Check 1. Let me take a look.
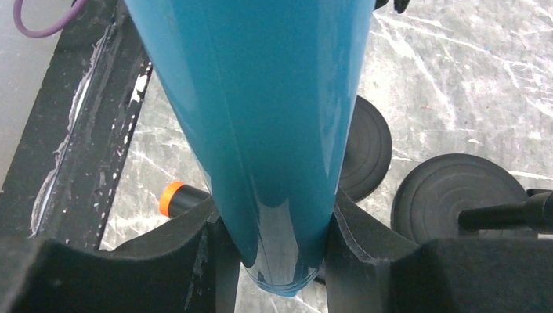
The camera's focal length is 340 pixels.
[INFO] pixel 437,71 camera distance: 32cm
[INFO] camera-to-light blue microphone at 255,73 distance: 5cm
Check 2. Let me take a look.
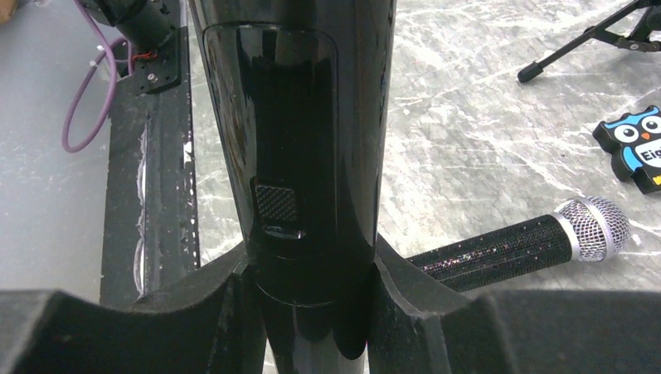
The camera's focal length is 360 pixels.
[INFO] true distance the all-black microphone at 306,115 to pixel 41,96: 68cm
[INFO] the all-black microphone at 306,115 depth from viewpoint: 7cm
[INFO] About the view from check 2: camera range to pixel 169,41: 53cm
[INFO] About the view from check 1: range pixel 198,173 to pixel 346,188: 14cm
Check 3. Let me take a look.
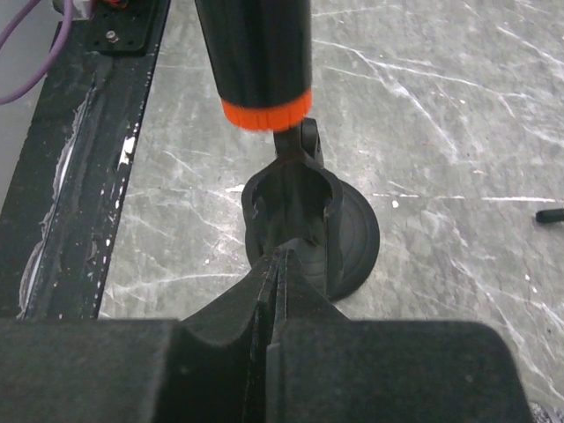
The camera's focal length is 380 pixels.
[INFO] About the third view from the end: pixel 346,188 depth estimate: 30cm
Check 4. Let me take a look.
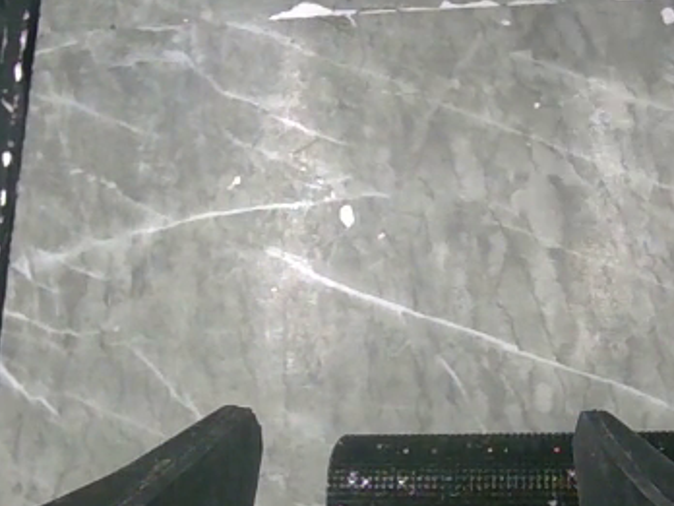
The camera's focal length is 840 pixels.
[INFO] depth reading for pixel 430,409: 29cm
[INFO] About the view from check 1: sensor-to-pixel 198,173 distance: 33cm
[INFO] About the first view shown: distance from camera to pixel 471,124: 30cm
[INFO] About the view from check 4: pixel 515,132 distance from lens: 31cm
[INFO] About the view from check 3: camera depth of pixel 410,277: 32cm
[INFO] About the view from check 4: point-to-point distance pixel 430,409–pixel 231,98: 15cm
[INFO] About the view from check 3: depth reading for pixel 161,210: 36cm
